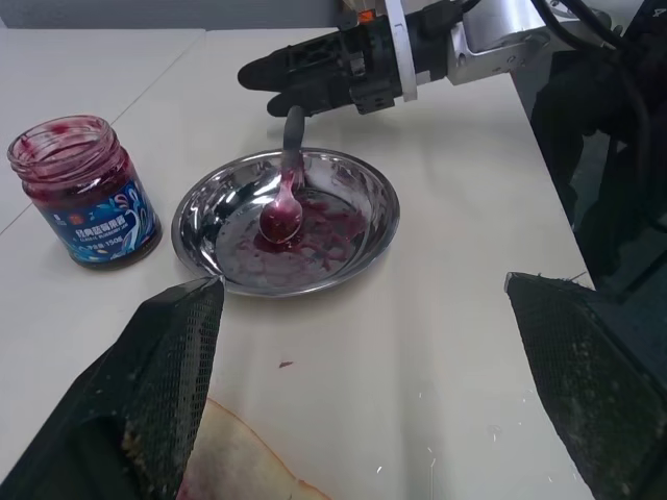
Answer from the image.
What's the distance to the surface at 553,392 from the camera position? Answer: around 8.1 cm
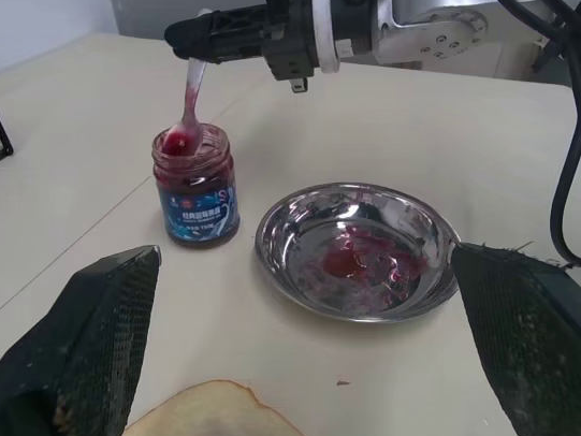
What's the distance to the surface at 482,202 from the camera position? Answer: around 36.2 cm
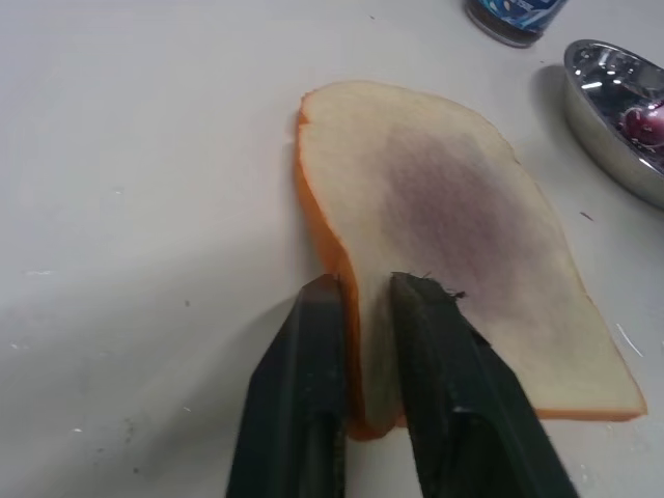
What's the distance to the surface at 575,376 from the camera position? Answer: around 12.0 cm
